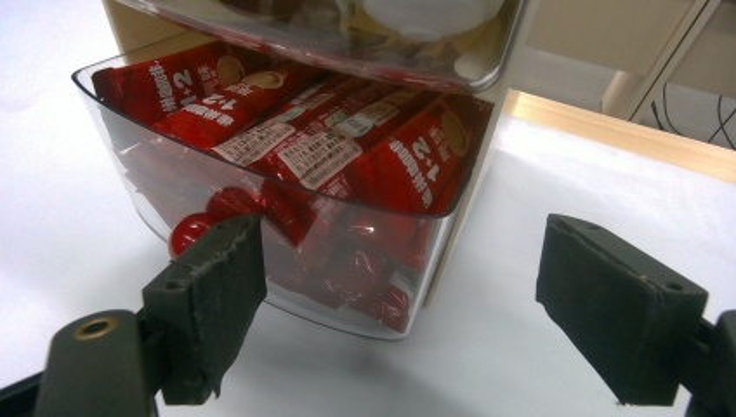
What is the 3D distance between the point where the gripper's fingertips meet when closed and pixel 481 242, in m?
0.095

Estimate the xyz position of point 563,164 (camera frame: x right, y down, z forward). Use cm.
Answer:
(12.9, -2.9, 24.8)

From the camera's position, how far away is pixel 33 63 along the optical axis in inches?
11.11

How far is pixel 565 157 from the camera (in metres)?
0.254

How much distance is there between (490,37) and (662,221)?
0.203 m

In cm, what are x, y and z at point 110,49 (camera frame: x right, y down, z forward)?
(-21.2, -13.1, 30.9)

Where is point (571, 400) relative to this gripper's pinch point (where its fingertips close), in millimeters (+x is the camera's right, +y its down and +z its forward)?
(68, 65, 28)

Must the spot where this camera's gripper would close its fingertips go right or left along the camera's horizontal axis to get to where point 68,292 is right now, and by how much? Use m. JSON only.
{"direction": "left", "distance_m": 0.131}

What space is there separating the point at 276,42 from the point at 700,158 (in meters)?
0.336

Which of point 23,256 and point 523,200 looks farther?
point 523,200

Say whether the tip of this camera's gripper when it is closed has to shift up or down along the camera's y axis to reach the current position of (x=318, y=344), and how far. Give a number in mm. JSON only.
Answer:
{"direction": "down", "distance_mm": 47}

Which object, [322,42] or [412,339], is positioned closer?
[322,42]

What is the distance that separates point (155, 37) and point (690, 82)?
5.148ft

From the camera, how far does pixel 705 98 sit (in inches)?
58.77

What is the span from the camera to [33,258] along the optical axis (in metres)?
0.164

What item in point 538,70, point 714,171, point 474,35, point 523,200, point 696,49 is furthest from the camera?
point 538,70

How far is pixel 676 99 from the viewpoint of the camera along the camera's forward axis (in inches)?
61.27

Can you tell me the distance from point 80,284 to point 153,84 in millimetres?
93

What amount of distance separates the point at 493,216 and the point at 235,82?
14.5cm

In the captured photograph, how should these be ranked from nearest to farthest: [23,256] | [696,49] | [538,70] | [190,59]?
[190,59], [23,256], [696,49], [538,70]

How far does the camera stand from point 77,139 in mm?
223

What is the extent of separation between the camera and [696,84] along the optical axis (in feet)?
3.884

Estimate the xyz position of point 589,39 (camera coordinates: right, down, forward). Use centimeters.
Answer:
(74.9, -57.1, 126.3)

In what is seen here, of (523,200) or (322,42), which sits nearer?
(322,42)

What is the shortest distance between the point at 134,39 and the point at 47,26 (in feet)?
0.998

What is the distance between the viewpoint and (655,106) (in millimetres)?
1617

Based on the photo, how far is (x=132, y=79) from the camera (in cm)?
11.7
